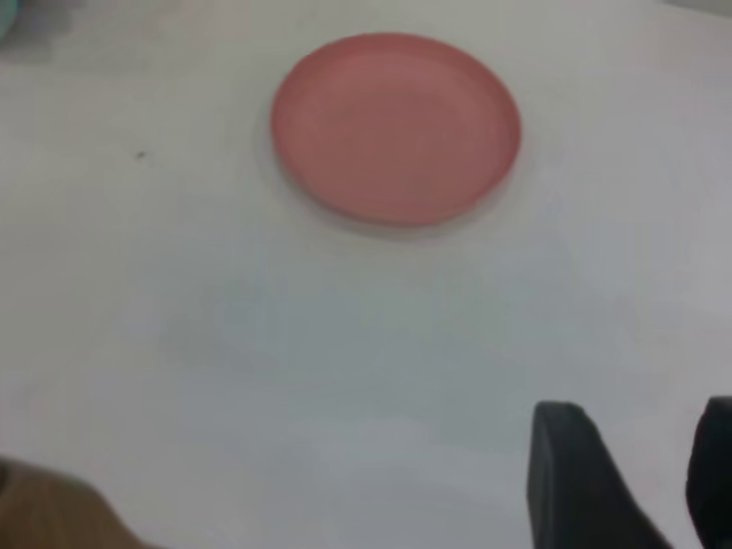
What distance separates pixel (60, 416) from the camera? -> 43.8cm
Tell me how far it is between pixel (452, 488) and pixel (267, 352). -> 14.8cm
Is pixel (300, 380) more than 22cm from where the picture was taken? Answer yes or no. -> yes
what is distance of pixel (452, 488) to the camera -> 42.7cm
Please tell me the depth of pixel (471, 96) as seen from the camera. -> 60.1cm
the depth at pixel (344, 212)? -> 53.0cm
